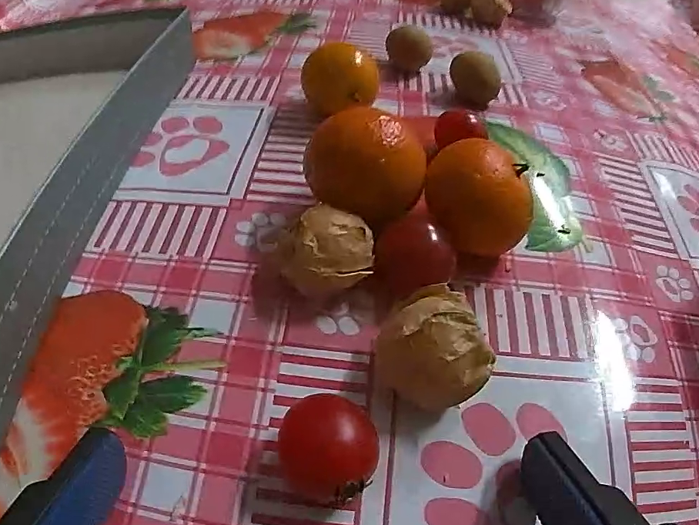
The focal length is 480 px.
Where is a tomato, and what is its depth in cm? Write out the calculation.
Location: (329, 447)
Edge pixels: (277, 450), (379, 450)
Apparent size = 379 − 277 = 102 px
Physical size ≈ 2.2 cm
Depth = focal length × physical size ÷ apparent size = 480 × 2.2 ÷ 102 = 10.4 cm
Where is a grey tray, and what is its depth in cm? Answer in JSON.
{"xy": [25, 264], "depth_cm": 11.5}
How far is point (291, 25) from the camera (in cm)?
27.0
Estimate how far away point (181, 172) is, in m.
0.178
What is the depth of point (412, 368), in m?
0.110
